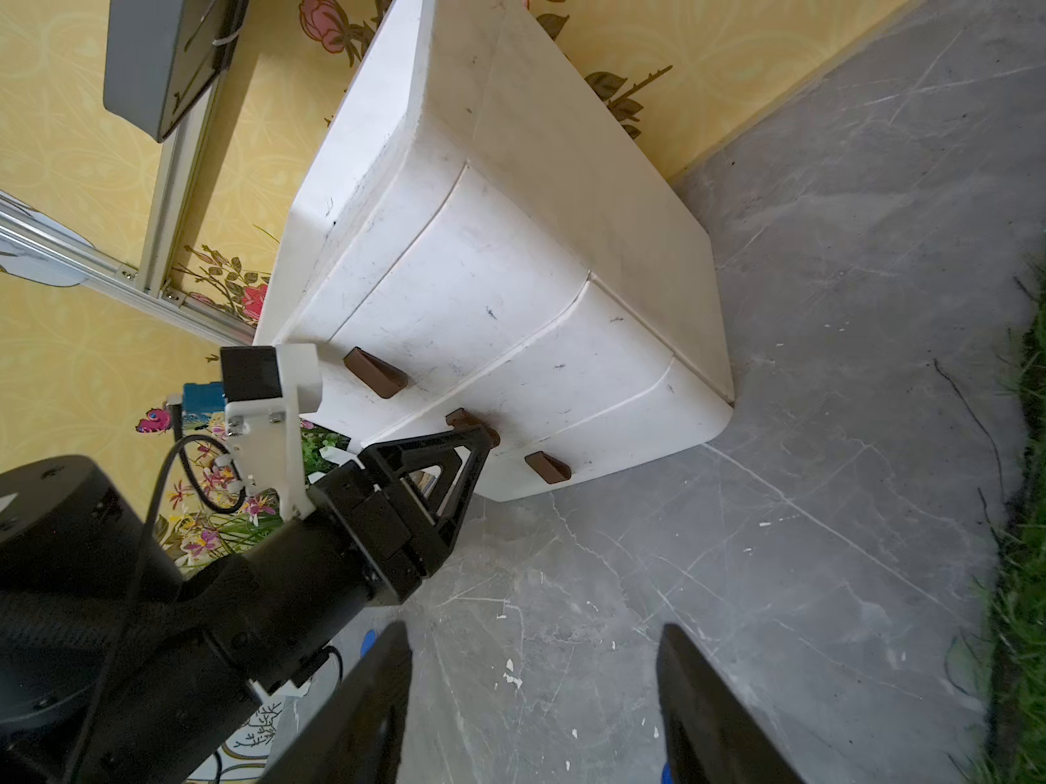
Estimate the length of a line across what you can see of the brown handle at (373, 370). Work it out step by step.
Actual size ≈ 3.5 cm
Opposite edges: (351, 351), (399, 391)
Size in pixels = sqrt((399 - 351)^2 + (391 - 351)^2) = 62 px
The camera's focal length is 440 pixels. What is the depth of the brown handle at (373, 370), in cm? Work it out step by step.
Depth = focal length * actual size / size in pixels = 440 * 3.5 / 62 = 24.8 cm
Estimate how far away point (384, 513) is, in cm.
21.8
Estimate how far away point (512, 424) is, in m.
0.315
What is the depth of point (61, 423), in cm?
66.4
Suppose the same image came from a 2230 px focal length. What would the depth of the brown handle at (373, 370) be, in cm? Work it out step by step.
Depth = focal length * actual size / size in pixels = 2230 * 3.5 / 62 = 125.9 cm
